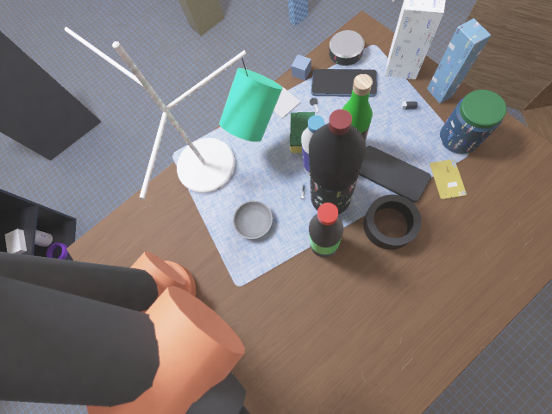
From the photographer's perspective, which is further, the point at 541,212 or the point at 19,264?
the point at 541,212

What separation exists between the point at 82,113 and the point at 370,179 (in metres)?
1.789

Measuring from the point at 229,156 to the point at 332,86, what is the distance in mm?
305

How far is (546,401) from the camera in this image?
1316 millimetres

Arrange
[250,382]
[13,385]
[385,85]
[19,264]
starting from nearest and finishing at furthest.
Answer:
[13,385], [19,264], [250,382], [385,85]

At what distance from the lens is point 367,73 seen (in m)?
0.807

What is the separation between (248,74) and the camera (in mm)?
599

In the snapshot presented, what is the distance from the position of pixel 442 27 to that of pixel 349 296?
1.931 m

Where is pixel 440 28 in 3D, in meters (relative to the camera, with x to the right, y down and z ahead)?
(0.954, -1.039, 1.913)

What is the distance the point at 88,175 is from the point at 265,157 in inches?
60.08

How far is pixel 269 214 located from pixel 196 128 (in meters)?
1.348

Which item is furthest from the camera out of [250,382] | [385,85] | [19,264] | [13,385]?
[385,85]

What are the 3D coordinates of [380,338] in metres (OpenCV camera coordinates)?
(0.202, 0.253, 0.635)

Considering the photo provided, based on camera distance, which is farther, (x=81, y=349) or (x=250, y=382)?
(x=250, y=382)

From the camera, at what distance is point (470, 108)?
0.628 metres

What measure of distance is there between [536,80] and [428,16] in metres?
1.274

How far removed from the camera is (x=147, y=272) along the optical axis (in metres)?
0.581

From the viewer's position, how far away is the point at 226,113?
62.2cm

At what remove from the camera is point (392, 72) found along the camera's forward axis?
793 millimetres

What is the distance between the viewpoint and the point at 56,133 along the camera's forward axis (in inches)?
72.49

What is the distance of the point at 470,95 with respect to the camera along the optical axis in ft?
2.087

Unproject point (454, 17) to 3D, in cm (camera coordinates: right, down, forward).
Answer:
(104.4, -110.5, 192.3)
